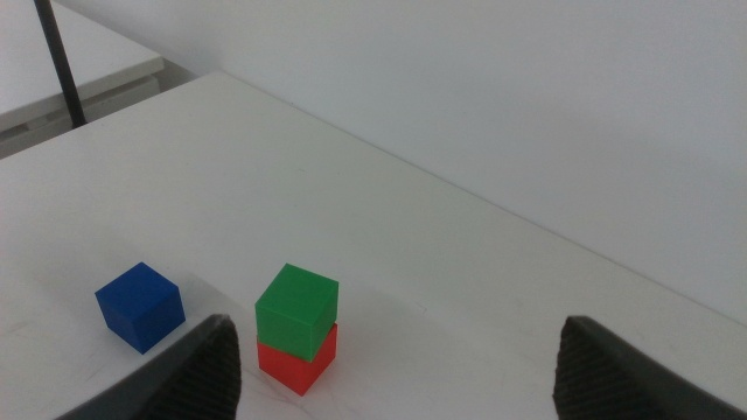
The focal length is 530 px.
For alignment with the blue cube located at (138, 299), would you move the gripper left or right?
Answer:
Going by the photo, left.
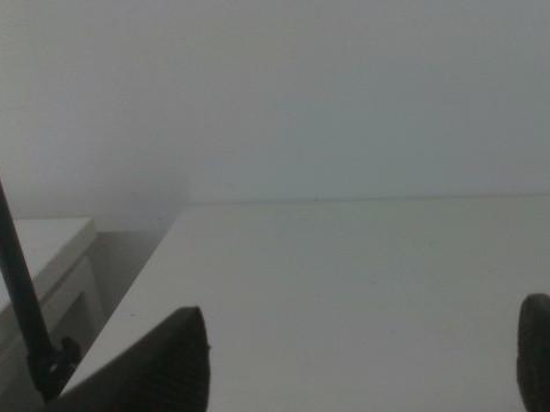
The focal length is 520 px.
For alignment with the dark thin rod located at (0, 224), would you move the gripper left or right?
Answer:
Going by the photo, left.
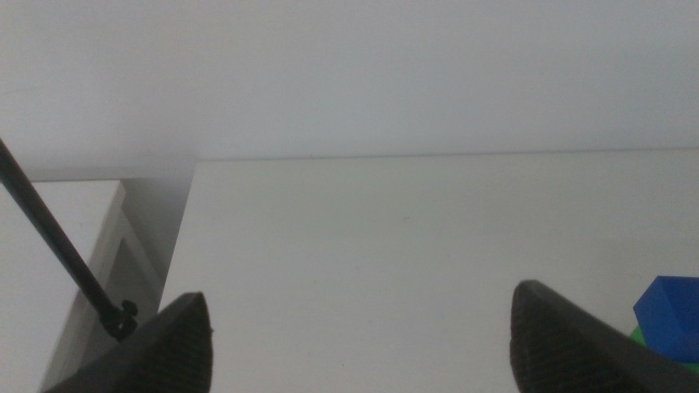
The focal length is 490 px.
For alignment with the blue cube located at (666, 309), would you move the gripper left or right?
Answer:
Going by the photo, right.
